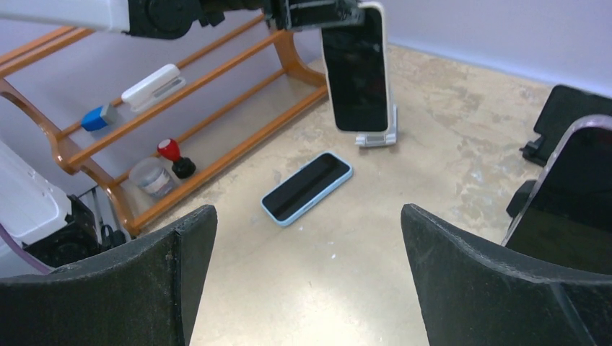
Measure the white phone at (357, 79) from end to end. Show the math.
Physical span ≈ 12.3 cm
Edge pixels: (353, 26), (362, 133)
Apparent span = sqrt((362 - 353)^2 + (133 - 26)^2) = 107 px
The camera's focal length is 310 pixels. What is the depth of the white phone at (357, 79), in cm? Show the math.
Distance = focal length * physical span / apparent span = 310 * 12.3 / 107 = 35.6 cm
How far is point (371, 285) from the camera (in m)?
0.383
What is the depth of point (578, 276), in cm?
6.4
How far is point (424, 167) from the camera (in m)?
0.482
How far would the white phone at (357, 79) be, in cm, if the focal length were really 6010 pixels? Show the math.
Distance = focal length * physical span / apparent span = 6010 * 12.3 / 107 = 690.9 cm
